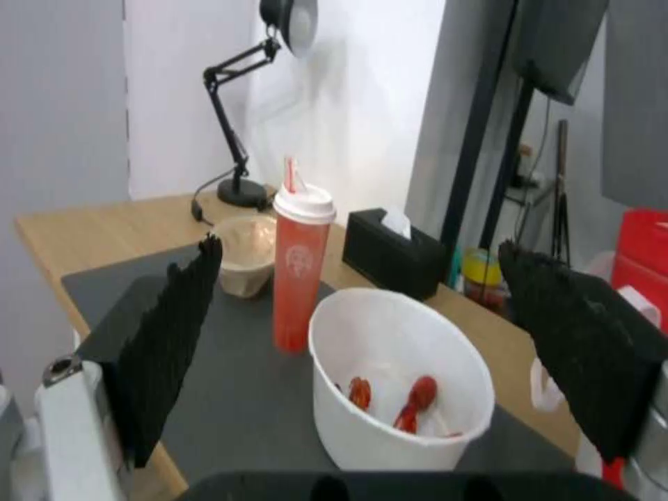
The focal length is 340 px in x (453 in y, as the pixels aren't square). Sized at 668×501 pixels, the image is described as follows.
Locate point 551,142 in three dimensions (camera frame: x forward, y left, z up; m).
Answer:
(2.666, -1.722, 0.639)

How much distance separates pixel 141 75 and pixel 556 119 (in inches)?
114.81

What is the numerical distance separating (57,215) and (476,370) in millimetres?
838

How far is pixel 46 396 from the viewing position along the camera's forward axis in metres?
0.062

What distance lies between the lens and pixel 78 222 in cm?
70.4

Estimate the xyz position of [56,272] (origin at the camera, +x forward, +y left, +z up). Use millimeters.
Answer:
(567, 471, -29)

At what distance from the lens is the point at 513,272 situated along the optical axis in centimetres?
11.4

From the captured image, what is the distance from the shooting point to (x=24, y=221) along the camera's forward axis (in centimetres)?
66.4

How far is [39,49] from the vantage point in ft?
3.124

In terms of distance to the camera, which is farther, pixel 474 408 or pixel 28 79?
pixel 28 79

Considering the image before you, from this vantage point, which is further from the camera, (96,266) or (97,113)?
(97,113)

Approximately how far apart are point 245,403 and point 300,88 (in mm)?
848

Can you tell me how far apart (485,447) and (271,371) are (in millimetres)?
315

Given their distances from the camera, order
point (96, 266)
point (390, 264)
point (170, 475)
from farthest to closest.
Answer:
point (390, 264), point (96, 266), point (170, 475)

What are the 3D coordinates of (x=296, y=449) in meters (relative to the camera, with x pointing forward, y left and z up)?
(0.409, 0.046, -0.182)

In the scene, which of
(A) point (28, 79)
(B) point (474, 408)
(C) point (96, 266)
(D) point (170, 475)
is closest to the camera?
(D) point (170, 475)

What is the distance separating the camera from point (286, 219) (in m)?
0.463

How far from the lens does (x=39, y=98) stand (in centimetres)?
97.7

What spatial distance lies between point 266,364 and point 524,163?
2.151 m

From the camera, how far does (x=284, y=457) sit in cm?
39.8

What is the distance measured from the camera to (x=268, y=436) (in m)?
0.415

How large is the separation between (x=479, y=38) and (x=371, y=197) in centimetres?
44.7

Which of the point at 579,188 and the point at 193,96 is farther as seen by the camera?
the point at 579,188
